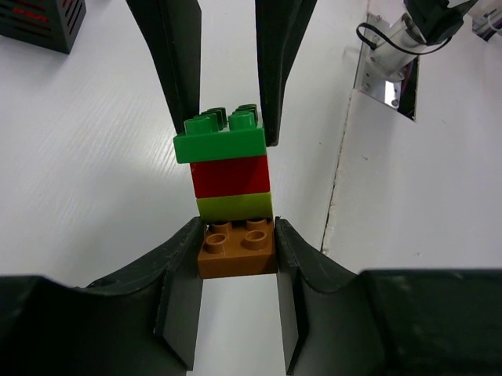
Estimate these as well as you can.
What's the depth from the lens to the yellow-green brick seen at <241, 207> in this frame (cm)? ~12.9 cm
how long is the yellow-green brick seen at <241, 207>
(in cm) ~3.1 cm
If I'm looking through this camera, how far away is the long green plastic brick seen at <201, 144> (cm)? ~10.6 cm
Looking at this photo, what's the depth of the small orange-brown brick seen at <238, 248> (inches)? ~4.8 in
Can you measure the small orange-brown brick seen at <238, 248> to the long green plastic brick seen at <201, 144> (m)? ~0.044 m
